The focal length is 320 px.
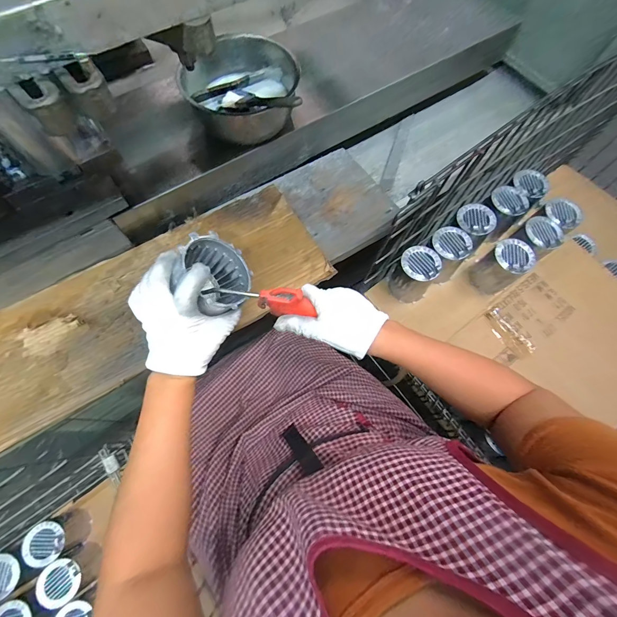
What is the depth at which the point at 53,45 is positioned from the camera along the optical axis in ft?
0.815

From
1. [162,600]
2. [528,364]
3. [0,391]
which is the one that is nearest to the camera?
[162,600]

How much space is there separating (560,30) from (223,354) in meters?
1.017

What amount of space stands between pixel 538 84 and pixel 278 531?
3.351ft

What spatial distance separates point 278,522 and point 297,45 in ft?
2.849

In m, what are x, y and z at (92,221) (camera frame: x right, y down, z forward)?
(-0.308, -0.124, 0.455)

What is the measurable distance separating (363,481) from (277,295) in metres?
0.214

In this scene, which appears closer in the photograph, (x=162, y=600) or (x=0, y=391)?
(x=162, y=600)

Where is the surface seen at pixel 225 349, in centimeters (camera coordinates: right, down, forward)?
(-20.7, 10.2, 79.1)

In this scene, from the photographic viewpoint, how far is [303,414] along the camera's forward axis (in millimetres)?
546

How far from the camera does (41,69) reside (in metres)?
0.255

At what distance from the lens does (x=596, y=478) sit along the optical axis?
0.214 m

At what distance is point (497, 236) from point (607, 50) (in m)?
0.382

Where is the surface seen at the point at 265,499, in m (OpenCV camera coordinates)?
(-0.057, 0.256, 0.426)

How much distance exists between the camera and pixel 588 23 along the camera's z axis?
618 mm

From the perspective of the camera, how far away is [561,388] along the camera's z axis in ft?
2.391

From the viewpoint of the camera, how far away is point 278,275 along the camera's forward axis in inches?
20.42

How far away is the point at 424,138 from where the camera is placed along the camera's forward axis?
2.376 feet

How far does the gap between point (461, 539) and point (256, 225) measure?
0.486m

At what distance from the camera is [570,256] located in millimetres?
815

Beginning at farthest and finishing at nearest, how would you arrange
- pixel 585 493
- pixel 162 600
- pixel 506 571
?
1. pixel 162 600
2. pixel 585 493
3. pixel 506 571

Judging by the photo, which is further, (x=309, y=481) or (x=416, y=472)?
(x=309, y=481)

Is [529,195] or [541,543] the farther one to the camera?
[529,195]
